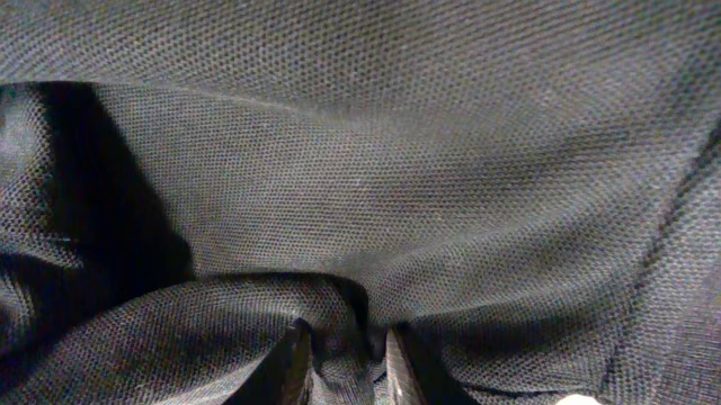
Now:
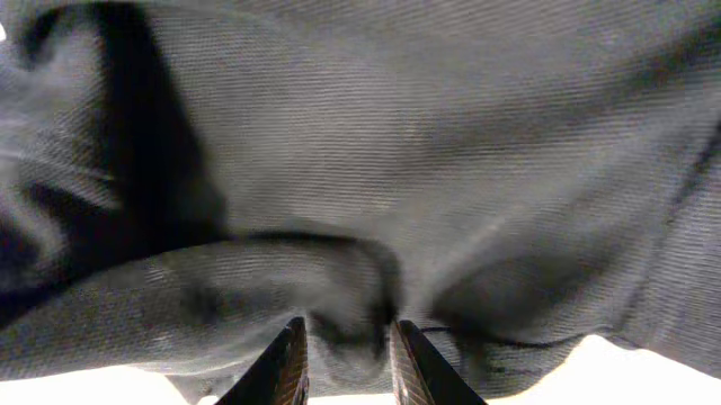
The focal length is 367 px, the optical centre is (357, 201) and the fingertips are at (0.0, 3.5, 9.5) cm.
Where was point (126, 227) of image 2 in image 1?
[90, 284]
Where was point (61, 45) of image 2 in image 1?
[7, 116]
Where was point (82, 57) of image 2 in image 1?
[27, 126]
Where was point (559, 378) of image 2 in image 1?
out of view
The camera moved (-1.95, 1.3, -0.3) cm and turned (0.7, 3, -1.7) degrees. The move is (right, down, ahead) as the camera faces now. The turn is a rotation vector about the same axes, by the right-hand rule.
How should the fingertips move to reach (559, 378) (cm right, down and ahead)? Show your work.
Same point in image 1: out of view, so can't triangulate
Depth by eye ≈ 10.7 cm
Right of the camera = (x - centre x) × depth / focal length = (559 - 357) × 10.7 / 367 = 5.9 cm
Down from the camera = (y - centre y) × depth / focal length = (378 - 201) × 10.7 / 367 = 5.2 cm
Offset = (right, down, depth) - fingertips = (5.9, 5.2, 10.7) - (0.0, 3.5, 9.5) = (5.9, 1.7, 1.2) cm
Would closing now pinch that exact spot? no
